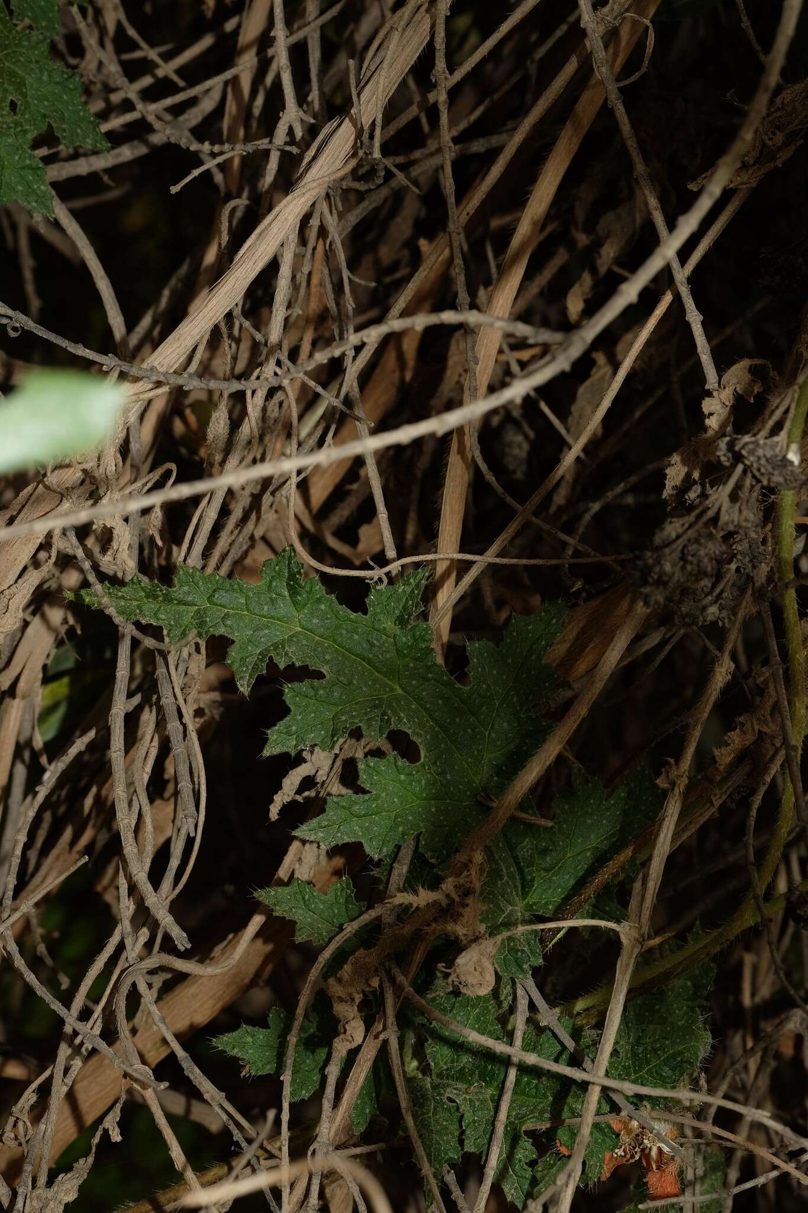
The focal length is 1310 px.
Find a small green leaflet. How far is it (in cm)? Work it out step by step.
Pixel: (373, 690)
Edges: (108, 585), (518, 767)
Span in the image = √((518 - 108)² + (767 - 585)²) = 449 px
True span ≈ 11.0 cm
Depth = focal length · true span / span in the image = 1310 · 11.0 / 449 = 32.1 cm
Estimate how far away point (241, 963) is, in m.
0.359
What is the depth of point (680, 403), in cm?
40.1
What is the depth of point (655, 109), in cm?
39.7
